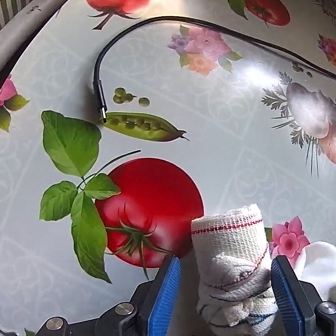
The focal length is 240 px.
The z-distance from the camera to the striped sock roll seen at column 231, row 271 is 106 mm.
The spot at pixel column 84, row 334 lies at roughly 68 mm from the camera.
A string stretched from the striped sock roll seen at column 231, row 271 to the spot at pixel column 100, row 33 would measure 182 mm.
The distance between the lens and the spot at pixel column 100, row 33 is 161 mm.
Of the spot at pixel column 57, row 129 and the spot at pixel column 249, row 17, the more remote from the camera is the spot at pixel column 249, row 17.
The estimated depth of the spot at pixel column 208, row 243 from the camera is 119 mm.
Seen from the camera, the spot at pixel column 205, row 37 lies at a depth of 185 mm.
